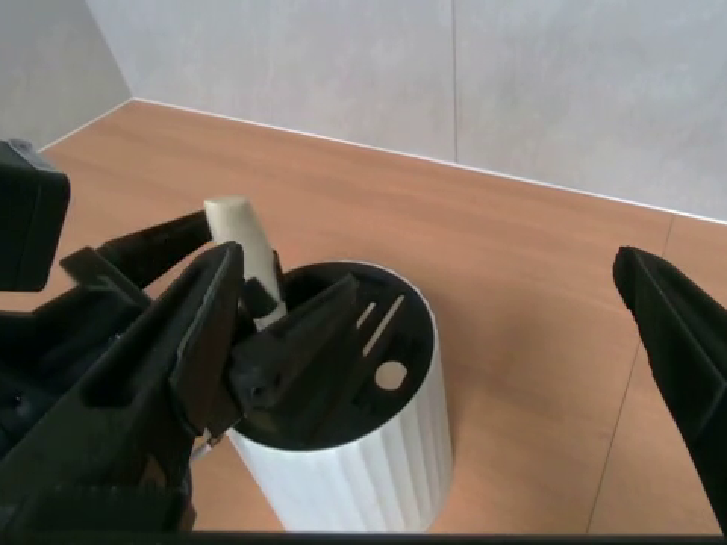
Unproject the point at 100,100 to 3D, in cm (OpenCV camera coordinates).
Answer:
(-53.9, -35.5, 105.8)

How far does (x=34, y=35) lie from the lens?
0.94 meters

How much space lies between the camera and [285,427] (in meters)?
0.28

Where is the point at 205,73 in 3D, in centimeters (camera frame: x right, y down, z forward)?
(-29.6, -37.5, 95.5)

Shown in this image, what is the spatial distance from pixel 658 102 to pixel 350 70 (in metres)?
0.43

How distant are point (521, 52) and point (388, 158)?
277 mm

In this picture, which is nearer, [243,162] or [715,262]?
[715,262]

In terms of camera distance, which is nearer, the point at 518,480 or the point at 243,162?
the point at 518,480

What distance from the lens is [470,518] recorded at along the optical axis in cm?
43.0

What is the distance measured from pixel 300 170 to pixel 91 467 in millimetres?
822

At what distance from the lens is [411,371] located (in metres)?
0.30

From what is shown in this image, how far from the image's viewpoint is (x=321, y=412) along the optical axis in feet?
0.94

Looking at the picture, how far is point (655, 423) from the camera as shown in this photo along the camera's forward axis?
0.45 metres

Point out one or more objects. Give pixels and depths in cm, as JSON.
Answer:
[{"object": "white holder", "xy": [367, 439], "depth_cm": 27.5}]

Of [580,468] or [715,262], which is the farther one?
[715,262]

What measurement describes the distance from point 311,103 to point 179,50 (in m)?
0.30

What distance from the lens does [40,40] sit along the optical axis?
94.5 centimetres

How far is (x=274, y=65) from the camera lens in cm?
84.4
